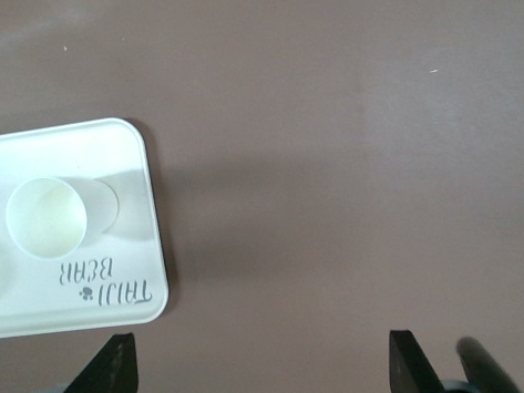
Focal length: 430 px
Prompt: I need to line up with the tray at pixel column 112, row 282. How far sideways?
A) right by 18.1 centimetres
B) left by 18.1 centimetres
Response: B

Prompt: In the direction the fingers point, how far is the tray ahead of the jaws?
A) 15.2 centimetres
B) 29.7 centimetres
C) 57.8 centimetres
D) 112.7 centimetres
Response: B

